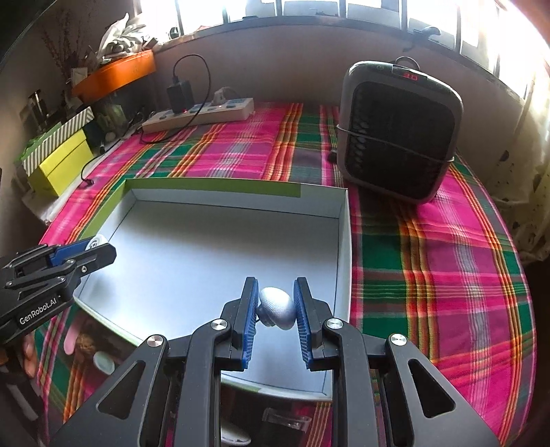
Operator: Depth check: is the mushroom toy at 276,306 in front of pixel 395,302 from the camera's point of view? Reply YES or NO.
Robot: YES.
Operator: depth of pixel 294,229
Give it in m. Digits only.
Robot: 0.178
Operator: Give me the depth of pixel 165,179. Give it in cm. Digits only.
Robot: 19.1
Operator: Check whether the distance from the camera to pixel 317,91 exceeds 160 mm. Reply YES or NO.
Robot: YES.
